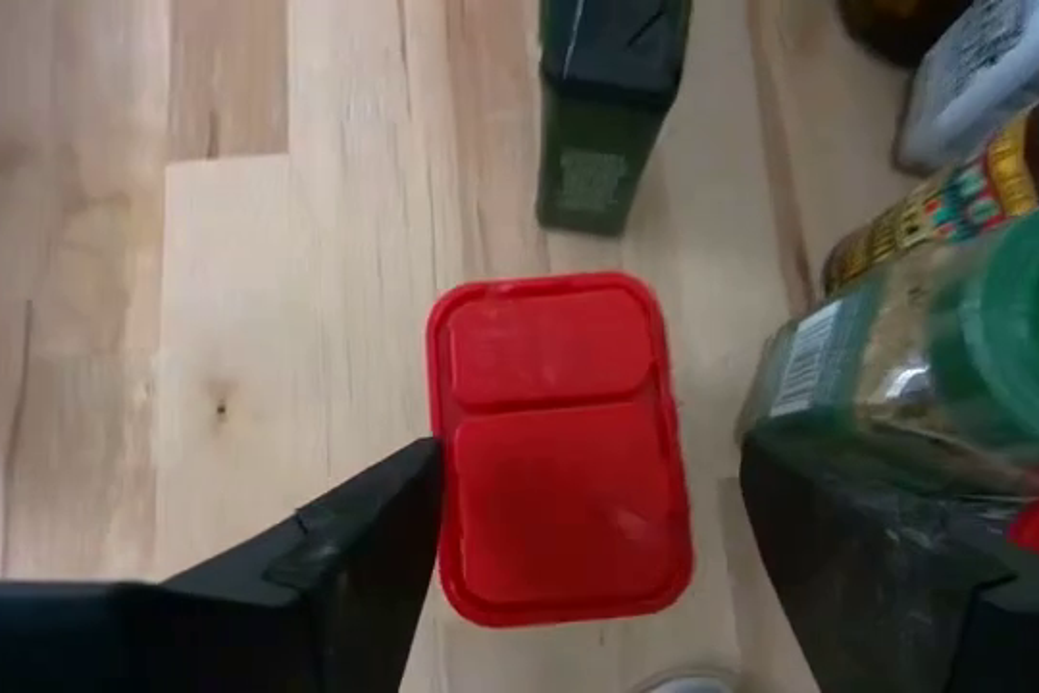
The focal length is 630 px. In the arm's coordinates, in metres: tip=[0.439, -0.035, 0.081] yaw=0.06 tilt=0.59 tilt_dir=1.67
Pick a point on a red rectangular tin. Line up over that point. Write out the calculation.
Red rectangular tin: at (558, 449)
Going straight down, the gripper lands at: (587, 460)
Error right in the picture ≈ -0.005 m
Error up in the picture ≈ 0.002 m
Picture right, in the arm's axes = (cos(yaw), sin(yaw)) = (cos(0.06), sin(0.06)) = (0.998, 0.060)
Picture up, in the arm's axes = (-sin(yaw), cos(yaw)) = (-0.060, 0.998)
Move = error right × picture right + error up × picture up = -0.005 × (0.998, 0.060) + 0.002 × (-0.060, 0.998) = (-0.005, 0.002) m
Target = tip + move = (0.439, -0.035) + (-0.005, 0.002) = (0.434, -0.033) m
Distance to move = √((-0.005)² + 0.002²) = 0.005 m
Lined up before moving (within 0.02 m)? 0.005 < 0.02, so yes
